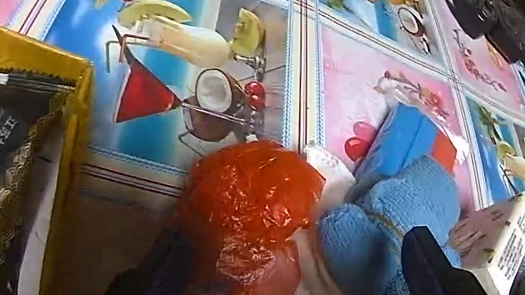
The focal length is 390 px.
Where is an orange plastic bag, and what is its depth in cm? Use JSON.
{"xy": [252, 195], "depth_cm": 13.3}
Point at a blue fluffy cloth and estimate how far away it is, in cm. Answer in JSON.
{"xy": [361, 234], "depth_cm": 13.6}
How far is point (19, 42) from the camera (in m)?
0.104
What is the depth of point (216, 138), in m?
0.174
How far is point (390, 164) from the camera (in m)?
0.197
